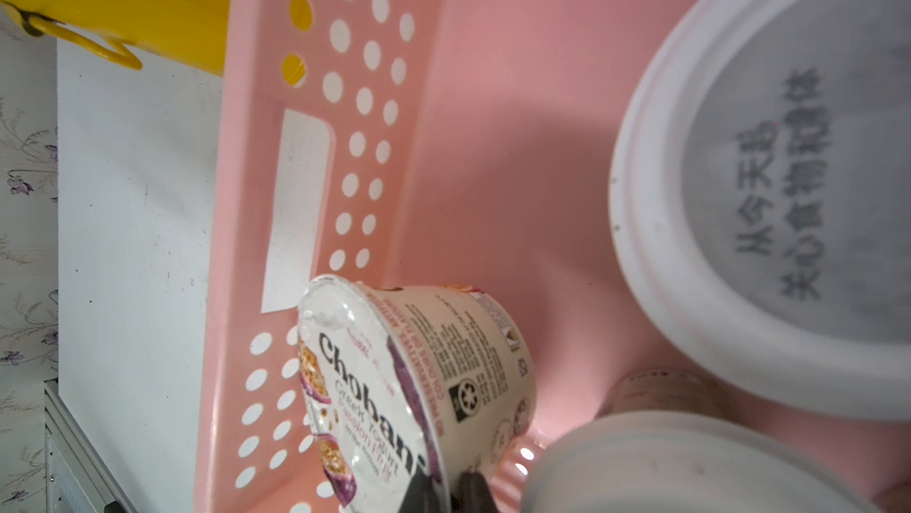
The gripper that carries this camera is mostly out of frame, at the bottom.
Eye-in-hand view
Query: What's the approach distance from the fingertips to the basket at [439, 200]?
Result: Something like 0.102 m.
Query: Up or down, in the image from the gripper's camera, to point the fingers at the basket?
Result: Nudge it up.
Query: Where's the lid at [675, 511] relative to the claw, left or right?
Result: right
